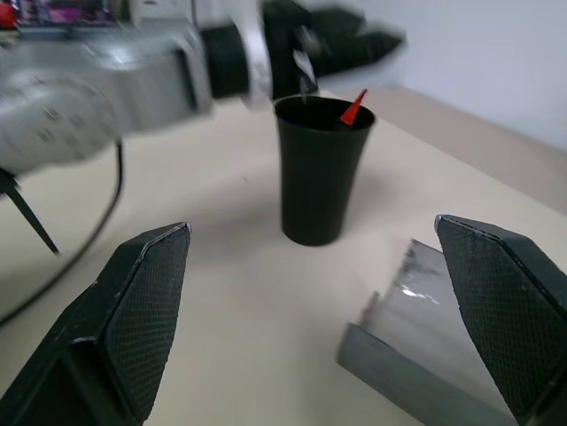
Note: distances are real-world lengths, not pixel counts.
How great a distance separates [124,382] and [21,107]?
0.542 feet

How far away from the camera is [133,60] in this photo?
179 mm

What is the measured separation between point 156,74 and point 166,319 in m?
0.148

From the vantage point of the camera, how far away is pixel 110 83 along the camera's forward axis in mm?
179

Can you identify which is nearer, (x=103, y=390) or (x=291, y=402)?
(x=103, y=390)

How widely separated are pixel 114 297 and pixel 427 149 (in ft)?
1.700

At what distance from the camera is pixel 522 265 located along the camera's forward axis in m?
0.069

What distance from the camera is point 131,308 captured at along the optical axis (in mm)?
65

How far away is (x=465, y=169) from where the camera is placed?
460 mm

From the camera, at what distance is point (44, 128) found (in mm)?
177

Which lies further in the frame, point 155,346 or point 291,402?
point 291,402

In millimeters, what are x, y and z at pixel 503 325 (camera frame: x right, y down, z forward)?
(47, 24, 72)

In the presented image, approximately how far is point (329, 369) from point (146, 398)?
0.558 ft

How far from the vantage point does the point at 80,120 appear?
18.1 centimetres

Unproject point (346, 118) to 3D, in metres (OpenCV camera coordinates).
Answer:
(0.047, -0.065, 0.243)

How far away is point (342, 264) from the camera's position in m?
0.296

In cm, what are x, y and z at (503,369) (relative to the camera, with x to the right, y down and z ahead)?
(4.7, 3.3, 7.2)

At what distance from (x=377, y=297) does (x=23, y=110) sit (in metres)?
0.248

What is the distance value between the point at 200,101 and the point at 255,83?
0.034m

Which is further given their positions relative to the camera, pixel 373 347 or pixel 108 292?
pixel 373 347

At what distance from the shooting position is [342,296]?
0.264 metres
